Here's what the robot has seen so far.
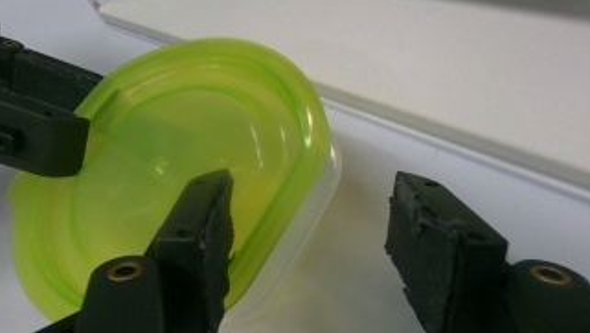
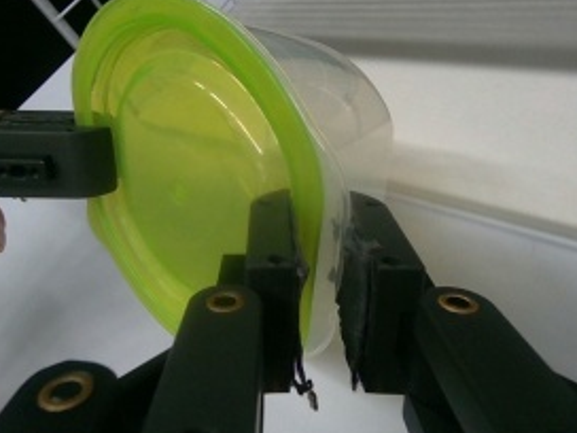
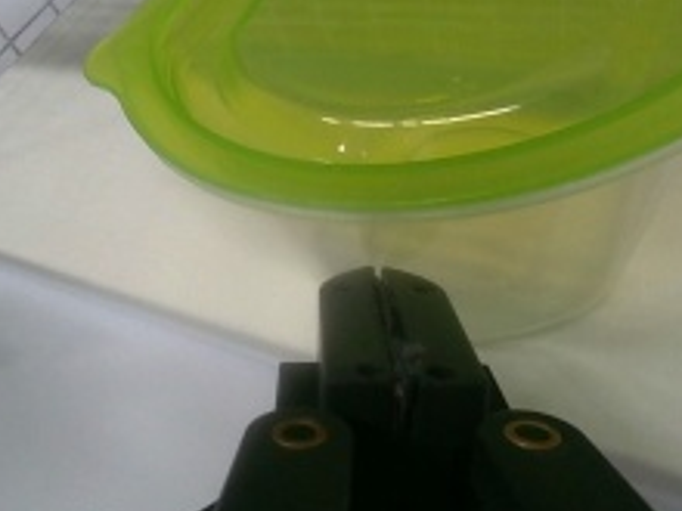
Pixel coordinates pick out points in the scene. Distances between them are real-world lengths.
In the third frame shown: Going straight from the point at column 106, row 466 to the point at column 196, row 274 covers 51 millimeters.
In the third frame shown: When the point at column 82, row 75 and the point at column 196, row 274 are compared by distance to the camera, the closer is the point at column 196, row 274.
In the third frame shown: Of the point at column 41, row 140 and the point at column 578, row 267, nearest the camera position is the point at column 578, row 267.
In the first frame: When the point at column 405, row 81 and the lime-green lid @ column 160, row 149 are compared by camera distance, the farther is the point at column 405, row 81.
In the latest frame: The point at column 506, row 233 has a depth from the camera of 139 millimeters.
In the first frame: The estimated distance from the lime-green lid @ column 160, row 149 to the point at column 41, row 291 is 57 millimeters.
